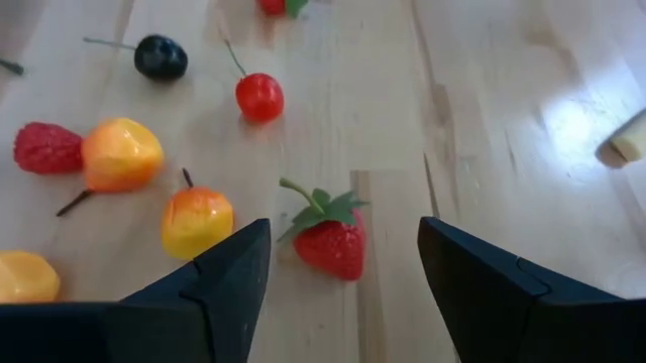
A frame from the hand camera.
Question: In the camera on the hand, the red cherry at [259, 97] is how much up or down from the gripper center line? Measure in centimeters. Use signs: + is down.
Answer: -3.6

Question: With a tolerance of 3cm, is the gripper pointed at the strawberry? Yes or no?
Answer: yes

Question: How far am I from the dark cherry at [159, 56], measured at the fingertips? Measure in centimeters.
Answer: 13.5

Question: How much more must the gripper move forward for its fingers to be level with the red cherry at [259, 97]? Measure in centimeters.
Answer: 7.2

Question: find the forward offset of the strawberry from the fingertips along the gripper's pointing direction
Measure in centimeters.
Answer: 1.8

Question: Quick check: fingertips to the raspberry, along the approach axis, how far? Measure in centimeters.
Answer: 3.9

